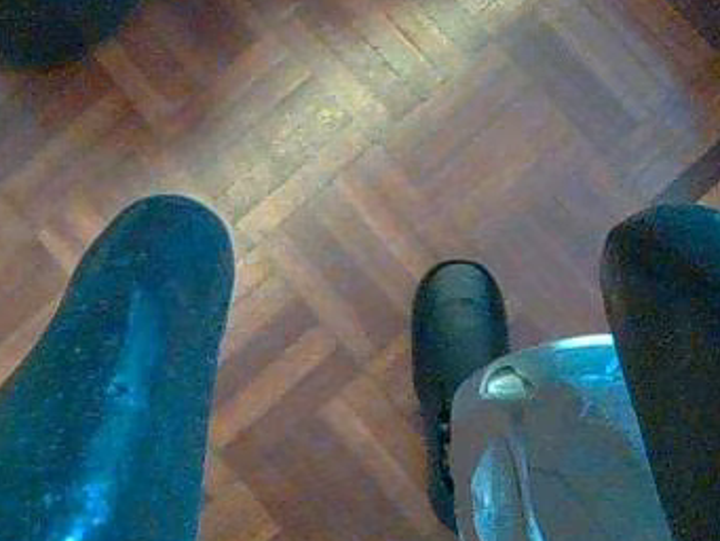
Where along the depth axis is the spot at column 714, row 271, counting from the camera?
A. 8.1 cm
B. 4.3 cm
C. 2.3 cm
A
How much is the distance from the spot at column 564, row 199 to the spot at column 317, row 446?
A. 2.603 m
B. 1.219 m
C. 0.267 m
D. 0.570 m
C
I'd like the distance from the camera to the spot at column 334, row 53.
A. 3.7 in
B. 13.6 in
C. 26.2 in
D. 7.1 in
C
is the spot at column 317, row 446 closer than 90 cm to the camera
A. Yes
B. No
A
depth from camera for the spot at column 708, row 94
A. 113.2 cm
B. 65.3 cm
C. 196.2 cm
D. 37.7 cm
B
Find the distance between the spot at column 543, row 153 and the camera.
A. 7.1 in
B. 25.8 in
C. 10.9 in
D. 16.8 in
B
